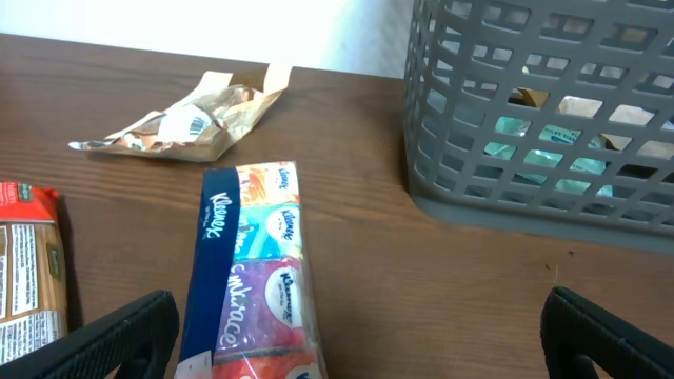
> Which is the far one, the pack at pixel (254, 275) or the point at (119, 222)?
the point at (119, 222)
